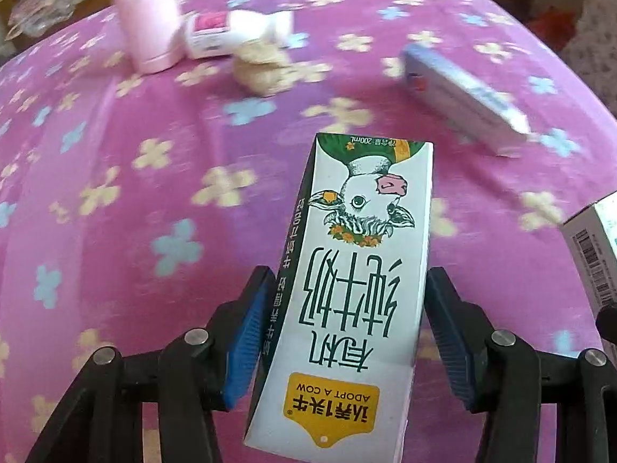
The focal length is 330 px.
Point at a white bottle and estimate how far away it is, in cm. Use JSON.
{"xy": [236, 33], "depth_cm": 28.5}
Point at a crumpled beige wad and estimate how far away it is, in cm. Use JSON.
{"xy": [262, 68], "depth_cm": 25.1}
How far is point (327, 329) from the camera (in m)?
0.091
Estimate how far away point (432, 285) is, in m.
0.107
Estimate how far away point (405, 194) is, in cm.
11.2
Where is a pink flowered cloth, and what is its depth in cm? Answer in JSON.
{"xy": [85, 145], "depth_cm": 24.4}
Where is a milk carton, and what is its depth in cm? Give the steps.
Pixel: (348, 302)
Edges: (276, 289), (421, 311)
Span in the image = √((421 − 276)² + (311 − 289)²) = 147 px
True span ≈ 4.5 cm
Distance = focal length × true span / span in the image = 330 × 4.5 / 147 = 10.1 cm
